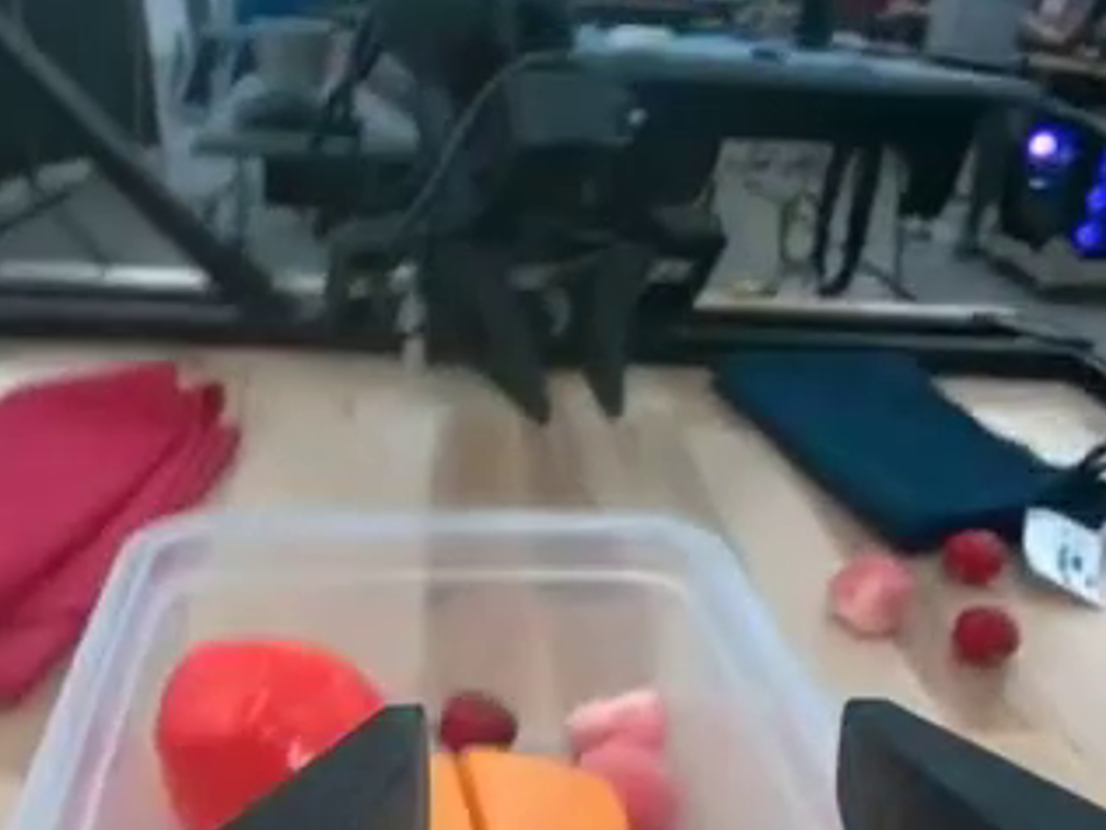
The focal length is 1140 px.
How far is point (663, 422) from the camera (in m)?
0.616
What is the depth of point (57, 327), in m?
0.675
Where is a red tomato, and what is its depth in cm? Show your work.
Position in the image: (264, 702)
Edges: (163, 770), (324, 651)
Size in pixels = sqrt((324 - 163)**2 + (770 - 651)**2) = 200 px
Physical size ~ 4.8 cm
Distance from the camera = focal length * physical size / size in pixels = 1140 * 4.8 / 200 = 27.4 cm
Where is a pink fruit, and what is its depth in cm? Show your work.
Position in the image: (869, 590)
Edges: (854, 633), (883, 554)
Size in pixels = sqrt((883 - 854)**2 + (633 - 554)**2) = 84 px
Physical size ~ 3.2 cm
Distance from the camera = focal length * physical size / size in pixels = 1140 * 3.2 / 84 = 43.4 cm
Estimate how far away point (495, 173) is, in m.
0.480
